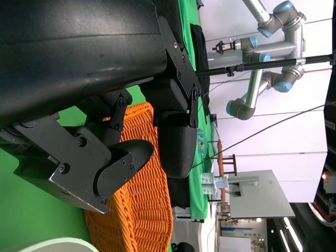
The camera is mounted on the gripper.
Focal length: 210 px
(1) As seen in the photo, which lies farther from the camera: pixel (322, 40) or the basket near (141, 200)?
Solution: pixel (322, 40)
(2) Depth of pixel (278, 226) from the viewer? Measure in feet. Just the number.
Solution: 16
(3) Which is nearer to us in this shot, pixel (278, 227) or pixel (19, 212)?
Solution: pixel (19, 212)
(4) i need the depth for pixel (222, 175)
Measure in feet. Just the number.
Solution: 3
